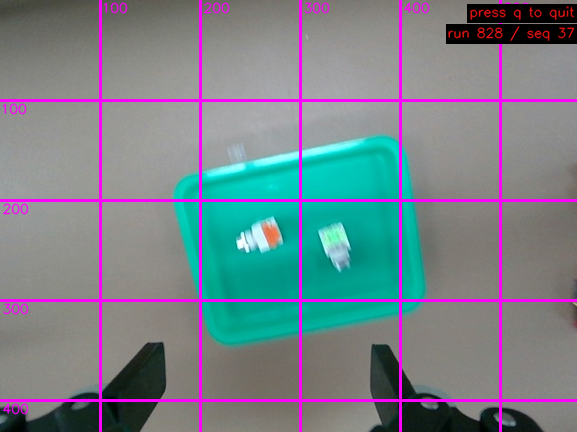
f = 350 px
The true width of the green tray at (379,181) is 33.4 centimeters.
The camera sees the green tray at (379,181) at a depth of 51.1 centimeters.
